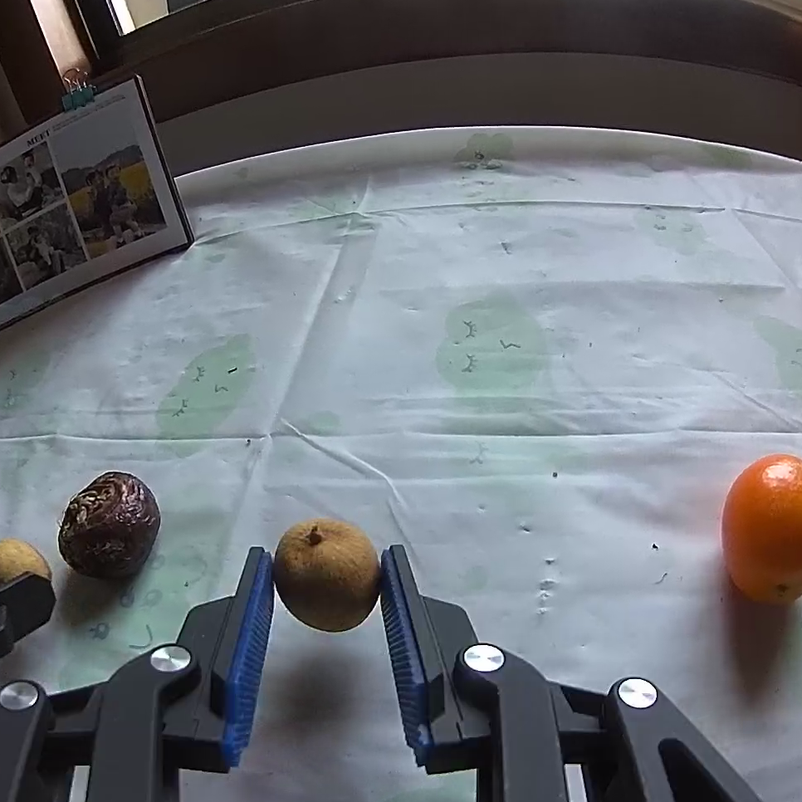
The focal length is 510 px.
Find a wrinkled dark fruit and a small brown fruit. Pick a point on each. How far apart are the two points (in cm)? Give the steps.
Wrinkled dark fruit: at (112, 519), depth: about 15.6 cm
Small brown fruit: at (324, 559), depth: about 11.1 cm
Difference in the image plane: about 7.0 cm
Depth difference = 15.6 - 11.1 = 4.5 cm
Total distance = sqrt(difference in the image plane^2 + depth difference^2) = sqrt(7.0^2 + 4.5^2) = 8.3 cm
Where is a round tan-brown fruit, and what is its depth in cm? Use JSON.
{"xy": [6, 559], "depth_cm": 14.0}
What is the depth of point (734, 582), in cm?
10.2
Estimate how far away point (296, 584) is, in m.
0.112
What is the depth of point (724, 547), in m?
0.106
